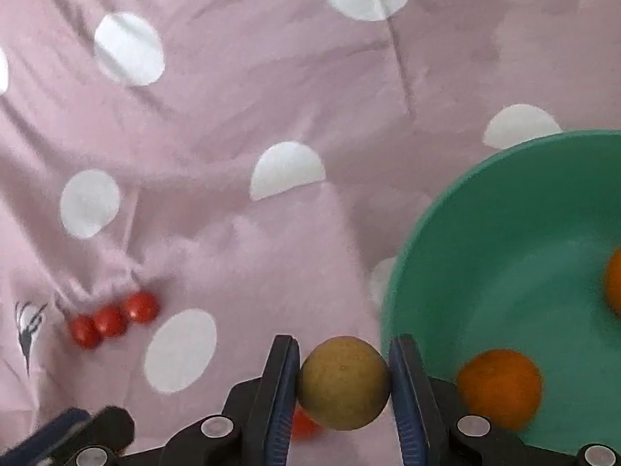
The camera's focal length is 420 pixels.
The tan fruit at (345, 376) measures 0.025 metres across.
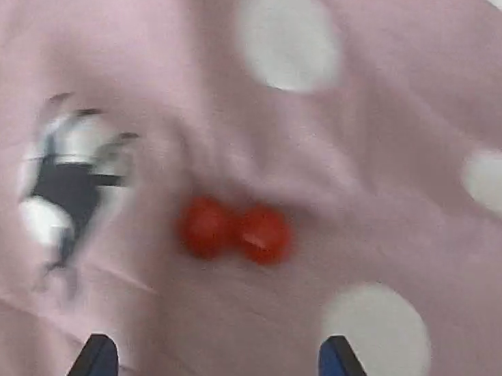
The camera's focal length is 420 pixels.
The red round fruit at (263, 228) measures 0.027 metres across.
